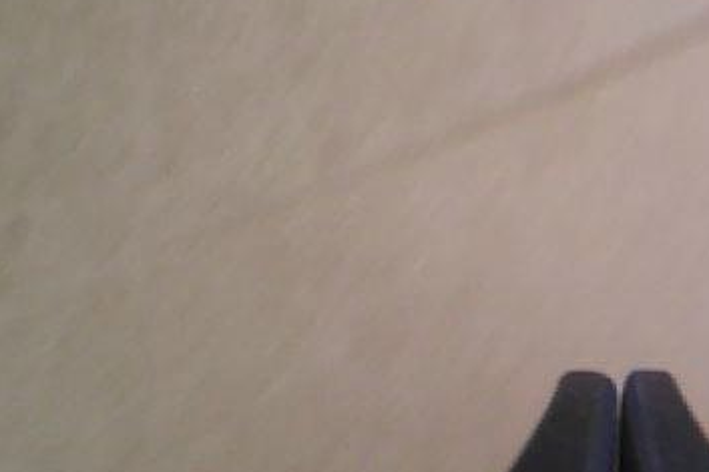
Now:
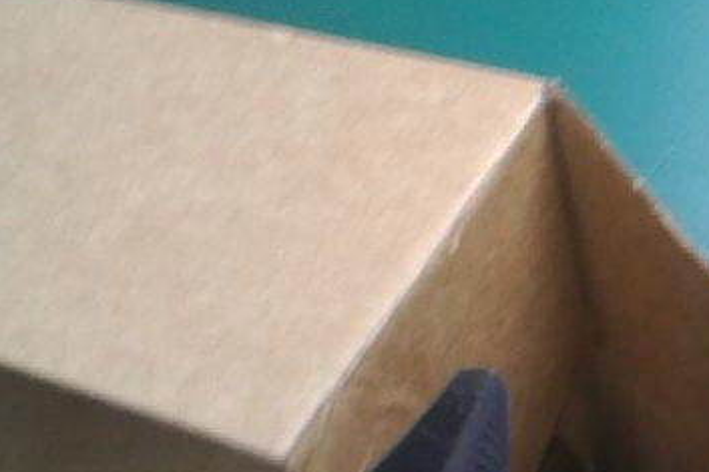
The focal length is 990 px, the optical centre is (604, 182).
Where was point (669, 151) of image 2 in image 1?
out of view
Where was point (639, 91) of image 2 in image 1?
out of view
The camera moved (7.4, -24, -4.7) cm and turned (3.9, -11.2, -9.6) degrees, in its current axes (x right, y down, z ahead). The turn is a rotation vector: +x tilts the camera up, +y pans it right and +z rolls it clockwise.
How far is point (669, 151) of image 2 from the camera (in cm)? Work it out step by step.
Match in image 1: out of view, so can't triangulate
Depth by eye ≈ 40.1 cm
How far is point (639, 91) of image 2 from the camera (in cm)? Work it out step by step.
Match in image 1: out of view, so can't triangulate
Depth by eye ≈ 41.4 cm
